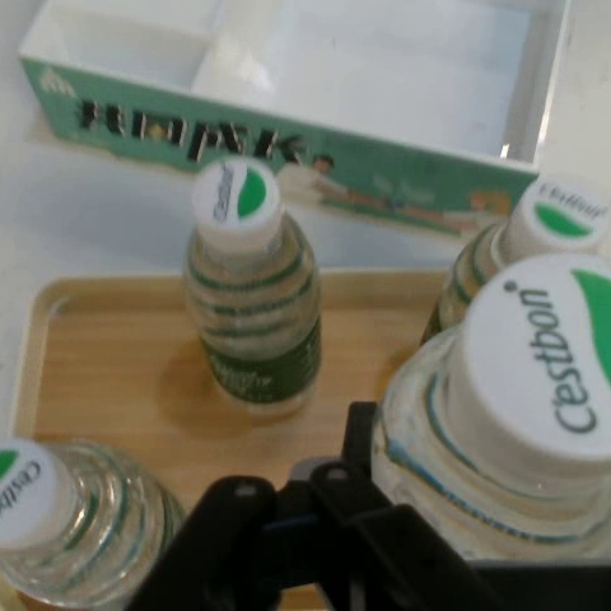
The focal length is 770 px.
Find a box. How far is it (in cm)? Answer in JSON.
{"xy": [400, 111], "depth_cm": 52.4}
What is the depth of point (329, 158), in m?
0.449
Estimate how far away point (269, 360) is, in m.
0.345
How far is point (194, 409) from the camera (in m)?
0.434
